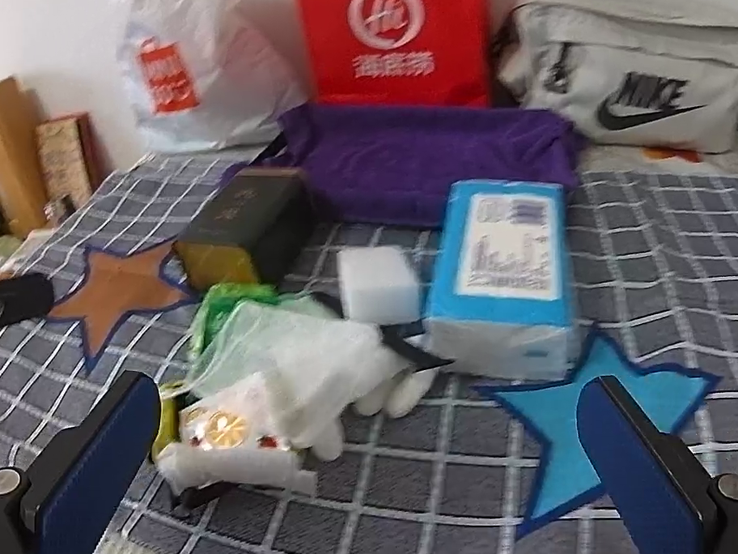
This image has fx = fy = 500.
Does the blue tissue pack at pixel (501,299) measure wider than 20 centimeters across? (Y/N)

N

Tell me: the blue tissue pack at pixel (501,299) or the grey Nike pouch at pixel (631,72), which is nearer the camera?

blue tissue pack

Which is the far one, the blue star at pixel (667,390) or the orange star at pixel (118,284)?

orange star

